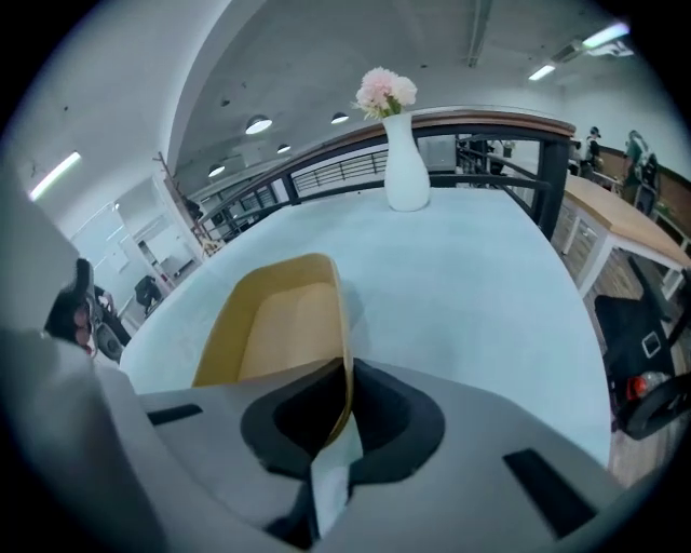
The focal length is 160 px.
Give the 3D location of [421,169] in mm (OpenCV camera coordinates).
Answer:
(154, -223, 284)

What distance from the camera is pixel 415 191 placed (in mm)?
310

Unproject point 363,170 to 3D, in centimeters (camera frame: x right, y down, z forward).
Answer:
(67.1, -430.9, 586.9)

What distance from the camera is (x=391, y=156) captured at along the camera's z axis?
287 mm

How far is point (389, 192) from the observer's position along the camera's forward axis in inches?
13.68

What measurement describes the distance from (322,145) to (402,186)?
19.33 inches

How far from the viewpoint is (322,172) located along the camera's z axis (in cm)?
650.4

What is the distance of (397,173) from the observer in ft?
0.992

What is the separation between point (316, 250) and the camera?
347 mm

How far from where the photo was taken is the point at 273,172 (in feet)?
2.604

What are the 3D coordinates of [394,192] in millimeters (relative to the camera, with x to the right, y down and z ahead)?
(108, -190, 335)

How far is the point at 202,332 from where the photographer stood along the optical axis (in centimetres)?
24.8

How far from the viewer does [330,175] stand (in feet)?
21.329
